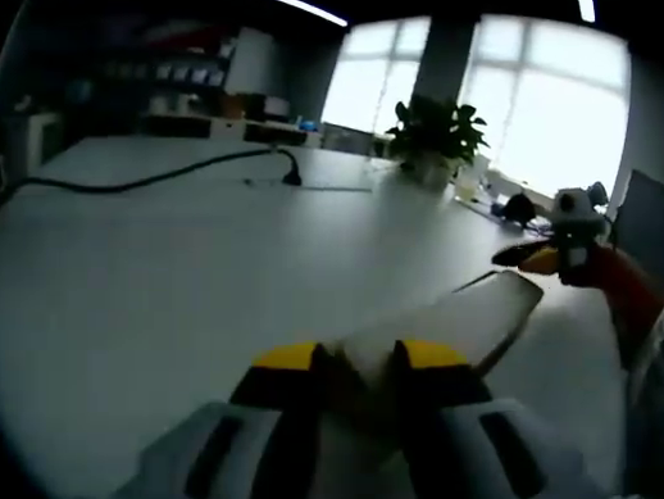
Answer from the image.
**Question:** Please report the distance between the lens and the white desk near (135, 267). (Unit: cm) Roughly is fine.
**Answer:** 17

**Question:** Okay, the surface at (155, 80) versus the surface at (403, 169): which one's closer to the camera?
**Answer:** surface at (403, 169)

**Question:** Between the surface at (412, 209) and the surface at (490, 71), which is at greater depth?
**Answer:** surface at (490, 71)

